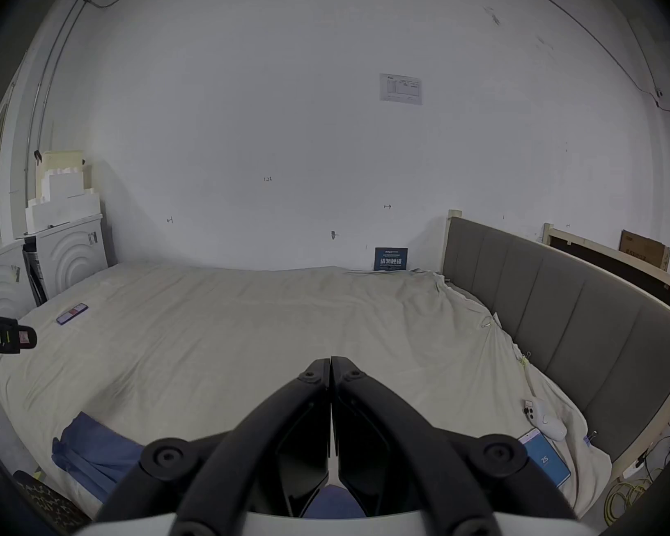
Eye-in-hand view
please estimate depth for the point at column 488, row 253 0.722 m
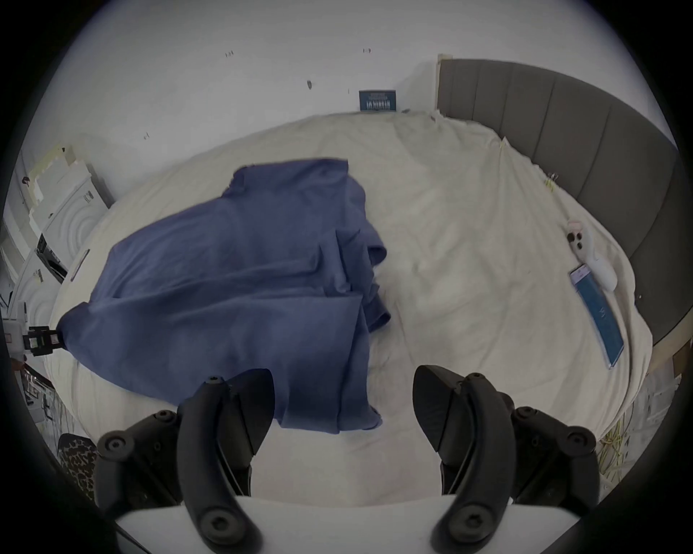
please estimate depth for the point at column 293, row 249 0.220 m
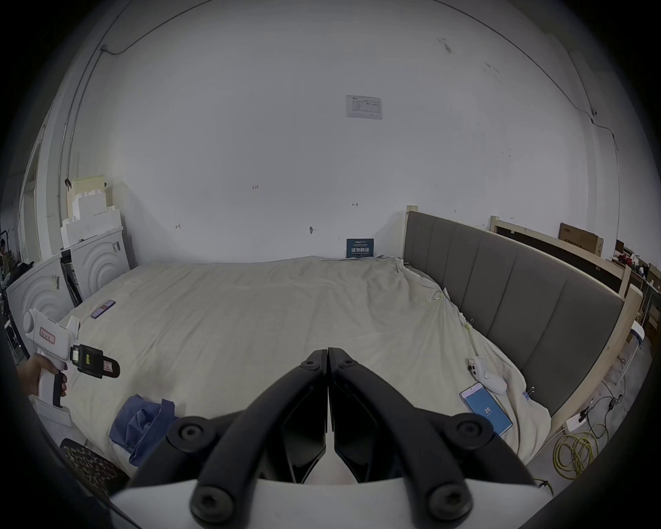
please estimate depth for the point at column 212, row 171 1.029 m
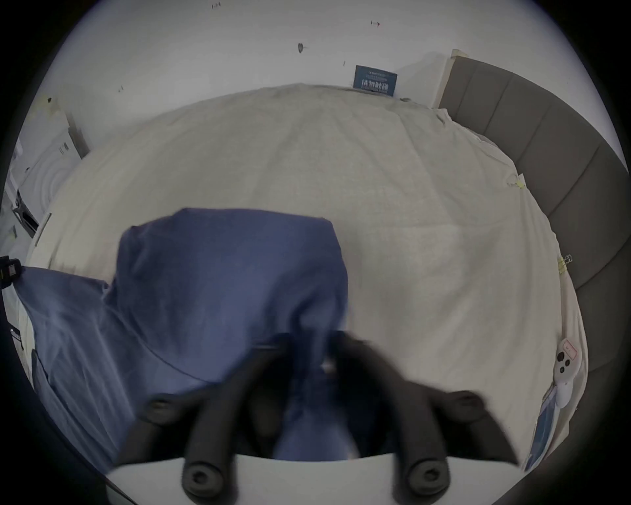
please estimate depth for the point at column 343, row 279 0.132 m
